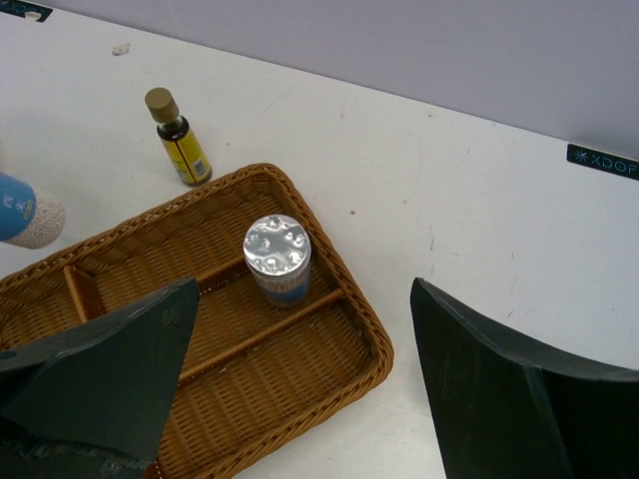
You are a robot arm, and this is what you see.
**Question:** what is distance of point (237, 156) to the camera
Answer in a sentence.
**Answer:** Point (237, 156) sits about 558 millimeters away.

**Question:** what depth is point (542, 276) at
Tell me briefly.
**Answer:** Depth: 497 millimeters.

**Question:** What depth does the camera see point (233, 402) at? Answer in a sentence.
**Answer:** Point (233, 402) sits about 428 millimeters away.

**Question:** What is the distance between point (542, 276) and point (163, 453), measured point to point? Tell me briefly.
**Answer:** Roughly 493 millimeters in a straight line.

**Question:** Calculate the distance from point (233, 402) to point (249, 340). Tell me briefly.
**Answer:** Roughly 83 millimeters in a straight line.

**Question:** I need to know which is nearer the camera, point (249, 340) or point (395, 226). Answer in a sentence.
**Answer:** It's point (249, 340).

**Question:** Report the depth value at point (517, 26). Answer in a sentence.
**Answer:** It's 460 millimeters away.

